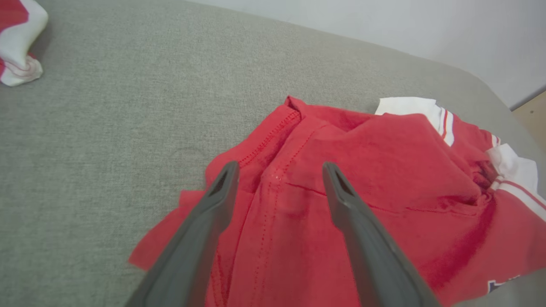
Q: Okay, point (x=209, y=202) versus point (x=489, y=18): which one's closer to the camera? Reply in plain English.
A: I'd say point (x=209, y=202).
Q: Depth of point (x=122, y=79) from the viewer in cm? Reply in plain English.
A: That's 16.3 cm.
Q: How far apart, point to point, are point (x=122, y=79) and point (x=110, y=82) in cm? Reply in plain English.
A: Estimated: 0.9 cm.
Q: From point (x=248, y=126), how far is point (x=209, y=202) in cm? Reply in plain English.
A: Around 10.5 cm, point to point.
Q: how far away is point (x=248, y=126) from the camera in this shot
I need it in cm. Reply in plain English.
A: I'd estimate 17.5 cm.
Q: If I'm looking through this camera, how far away is point (x=110, y=82) in cm? Reply in plain English.
A: I'd estimate 15.8 cm.
